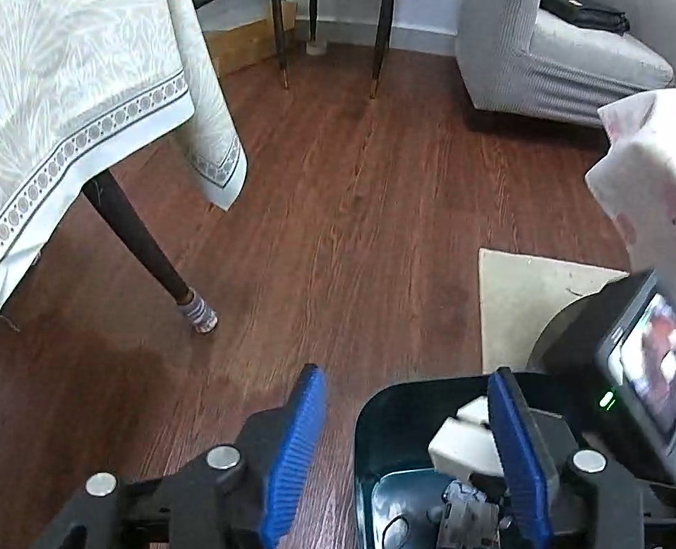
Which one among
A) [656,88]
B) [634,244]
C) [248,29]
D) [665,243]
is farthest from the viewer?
[248,29]

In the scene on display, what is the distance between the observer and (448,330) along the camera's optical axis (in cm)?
75.2

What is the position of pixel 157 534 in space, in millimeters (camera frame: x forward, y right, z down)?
(73, -40, 54)

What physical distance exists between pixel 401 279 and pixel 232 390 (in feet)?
1.24

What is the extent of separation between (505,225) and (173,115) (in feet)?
2.52

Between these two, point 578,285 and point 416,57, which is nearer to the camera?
point 578,285

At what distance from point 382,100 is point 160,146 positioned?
68.9cm

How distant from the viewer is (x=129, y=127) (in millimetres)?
344

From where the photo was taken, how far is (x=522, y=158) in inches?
43.15

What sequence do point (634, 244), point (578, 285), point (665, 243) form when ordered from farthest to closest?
point (578, 285)
point (634, 244)
point (665, 243)

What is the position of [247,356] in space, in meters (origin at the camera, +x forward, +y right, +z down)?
(0.725, -0.158, 0.139)

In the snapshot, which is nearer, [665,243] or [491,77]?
[665,243]

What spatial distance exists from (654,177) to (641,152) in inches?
0.98

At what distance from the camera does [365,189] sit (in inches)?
39.26

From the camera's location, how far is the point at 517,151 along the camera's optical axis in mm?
1112

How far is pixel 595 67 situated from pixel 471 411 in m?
1.05

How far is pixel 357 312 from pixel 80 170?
55.1 centimetres

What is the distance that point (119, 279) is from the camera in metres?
0.83

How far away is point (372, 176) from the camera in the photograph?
3.386ft

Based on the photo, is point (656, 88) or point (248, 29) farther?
point (248, 29)

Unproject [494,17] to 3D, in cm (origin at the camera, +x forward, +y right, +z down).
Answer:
(88.2, 36.3, -63.7)

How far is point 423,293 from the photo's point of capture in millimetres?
805

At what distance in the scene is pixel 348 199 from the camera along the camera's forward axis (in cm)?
97.7
